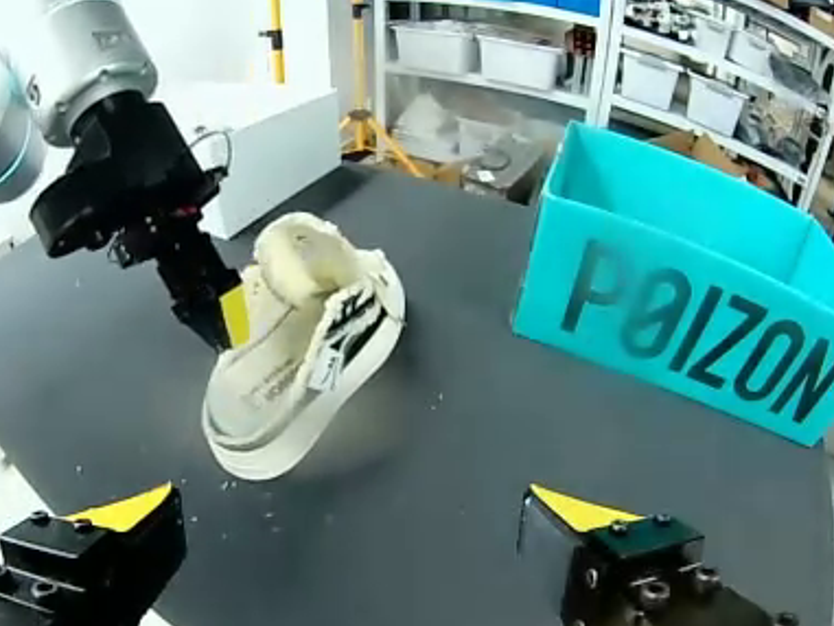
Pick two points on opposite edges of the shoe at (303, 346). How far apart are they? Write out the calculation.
Physical size: about 20.0 cm
Opposite edges: (246, 481), (349, 241)
Size in pixels = sqrt((349 - 246)^2 + (481 - 241)^2) = 261 px
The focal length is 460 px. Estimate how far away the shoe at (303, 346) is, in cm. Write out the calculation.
Depth = focal length * physical size / size in pixels = 460 * 20.0 / 261 = 35.2 cm
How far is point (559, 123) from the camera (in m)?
2.134
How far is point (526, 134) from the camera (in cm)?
227.5
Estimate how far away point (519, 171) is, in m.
1.782
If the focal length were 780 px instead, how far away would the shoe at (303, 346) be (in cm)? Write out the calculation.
Depth = focal length * physical size / size in pixels = 780 * 20.0 / 261 = 59.8 cm
